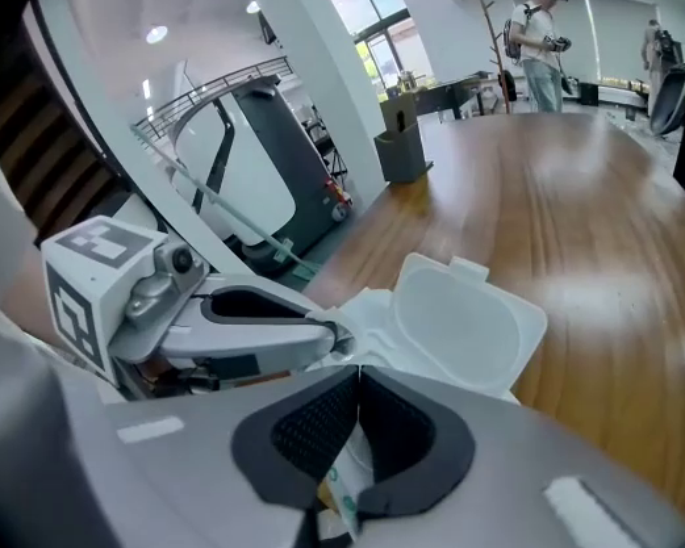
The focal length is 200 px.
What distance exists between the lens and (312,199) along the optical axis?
115.0 cm

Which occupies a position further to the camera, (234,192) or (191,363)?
(234,192)

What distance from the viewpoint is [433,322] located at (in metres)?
0.172

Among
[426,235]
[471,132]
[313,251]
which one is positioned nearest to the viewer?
[426,235]

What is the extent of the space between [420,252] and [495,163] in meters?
0.266

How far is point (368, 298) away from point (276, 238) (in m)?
1.020

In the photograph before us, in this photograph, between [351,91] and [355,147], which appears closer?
[351,91]

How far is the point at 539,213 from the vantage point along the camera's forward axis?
6.83 inches

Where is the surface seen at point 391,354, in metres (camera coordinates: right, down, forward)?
(0.044, 0.075, 0.174)

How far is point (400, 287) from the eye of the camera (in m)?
0.211

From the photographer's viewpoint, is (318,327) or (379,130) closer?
(318,327)

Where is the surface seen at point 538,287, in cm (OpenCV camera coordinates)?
(17.8, 1.3, 13.3)

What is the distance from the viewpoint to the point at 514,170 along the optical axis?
0.244 m

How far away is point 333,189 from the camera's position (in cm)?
120.2

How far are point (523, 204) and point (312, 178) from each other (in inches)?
44.19

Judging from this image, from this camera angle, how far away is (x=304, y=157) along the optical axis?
3.450 ft

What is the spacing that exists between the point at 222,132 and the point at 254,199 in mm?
380

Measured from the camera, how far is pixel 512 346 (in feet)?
0.393

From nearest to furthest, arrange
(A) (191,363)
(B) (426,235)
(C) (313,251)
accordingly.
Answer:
(A) (191,363) → (B) (426,235) → (C) (313,251)

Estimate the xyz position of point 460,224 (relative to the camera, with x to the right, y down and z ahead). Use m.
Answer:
(0.155, -0.066, 0.230)

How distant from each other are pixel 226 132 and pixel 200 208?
2.928ft

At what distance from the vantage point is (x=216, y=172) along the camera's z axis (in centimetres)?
84.4

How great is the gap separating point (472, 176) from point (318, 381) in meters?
0.382
